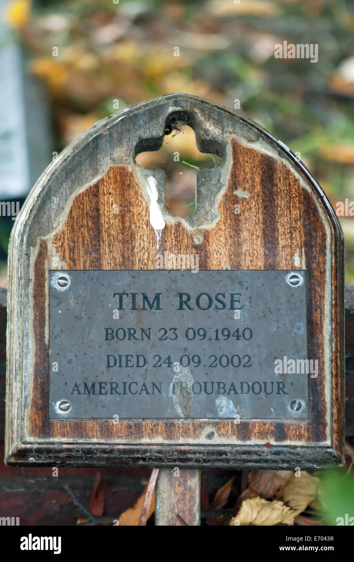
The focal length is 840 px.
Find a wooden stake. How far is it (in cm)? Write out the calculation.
Position in the image: (178, 497)
Endpoints: (175, 526), (180, 468)
Size in pixels = sqrt((180 - 175)^2 + (526 - 468)^2) = 58 px
Real size ≈ 3.4 cm
Distance = focal length * real size / size in pixels = 840 * 3.4 / 58 = 49.2 cm
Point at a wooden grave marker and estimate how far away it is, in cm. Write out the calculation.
Position in the image: (167, 320)
Endpoints: (174, 94), (194, 522)
Size in pixels = sqrt((194 - 174)^2 + (522 - 94)^2) = 428 px
Real size ≈ 25.7 cm
Distance = focal length * real size / size in pixels = 840 * 25.7 / 428 = 50.4 cm
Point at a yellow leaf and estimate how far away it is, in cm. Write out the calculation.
Position in the image: (263, 513)
Endpoints: (232, 518), (296, 512)
Size in pixels = sqrt((296 - 232)^2 + (518 - 512)^2) = 64 px
Real size ≈ 4.2 cm
Distance = focal length * real size / size in pixels = 840 * 4.2 / 64 = 55.1 cm
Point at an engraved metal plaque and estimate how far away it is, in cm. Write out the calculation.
Position in the image: (180, 344)
Endpoints: (51, 344), (306, 344)
Size in pixels = 306 - 51 = 255 px
Real size ≈ 15.2 cm
Distance = focal length * real size / size in pixels = 840 * 15.2 / 255 = 50.1 cm
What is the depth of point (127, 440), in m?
0.502
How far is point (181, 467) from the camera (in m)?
0.503
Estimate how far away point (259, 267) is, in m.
0.507
